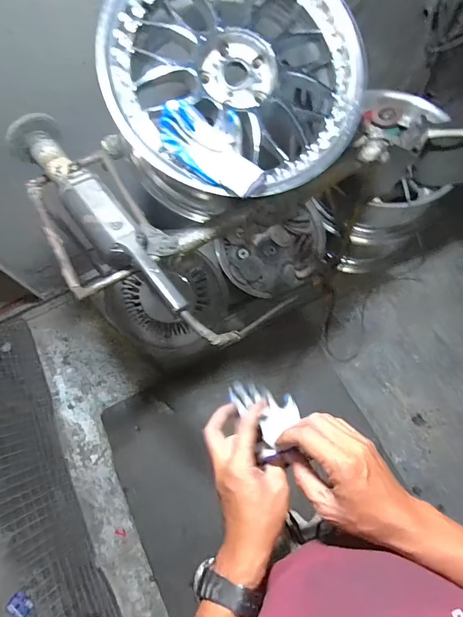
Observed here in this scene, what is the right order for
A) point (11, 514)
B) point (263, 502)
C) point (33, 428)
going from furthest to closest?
1. point (33, 428)
2. point (11, 514)
3. point (263, 502)

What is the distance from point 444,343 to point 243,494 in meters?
1.14

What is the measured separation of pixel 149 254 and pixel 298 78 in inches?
16.28

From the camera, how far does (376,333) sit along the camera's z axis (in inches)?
51.74

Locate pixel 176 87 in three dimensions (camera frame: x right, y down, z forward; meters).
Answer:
(-0.100, -0.406, 0.677)

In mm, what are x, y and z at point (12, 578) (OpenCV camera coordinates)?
(-637, 788, 1076)

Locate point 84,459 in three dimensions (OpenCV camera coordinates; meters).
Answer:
(-0.488, 0.501, 1.225)

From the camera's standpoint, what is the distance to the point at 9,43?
92.5cm

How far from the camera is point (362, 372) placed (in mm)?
1271

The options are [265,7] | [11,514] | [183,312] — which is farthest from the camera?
[11,514]

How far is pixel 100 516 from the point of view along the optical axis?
3.824ft

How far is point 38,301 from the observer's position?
1415mm

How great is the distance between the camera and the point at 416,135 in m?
1.14

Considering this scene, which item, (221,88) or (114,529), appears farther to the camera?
(114,529)

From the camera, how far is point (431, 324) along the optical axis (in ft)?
4.26

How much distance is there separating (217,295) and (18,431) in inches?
32.73

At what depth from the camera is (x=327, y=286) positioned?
131.6cm

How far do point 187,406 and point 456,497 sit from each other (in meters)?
0.86

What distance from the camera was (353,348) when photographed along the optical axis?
1298 millimetres

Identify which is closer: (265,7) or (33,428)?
(265,7)

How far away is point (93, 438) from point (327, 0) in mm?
1316

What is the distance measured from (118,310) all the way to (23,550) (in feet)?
2.54

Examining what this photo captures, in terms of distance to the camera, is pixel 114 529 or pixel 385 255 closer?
pixel 114 529
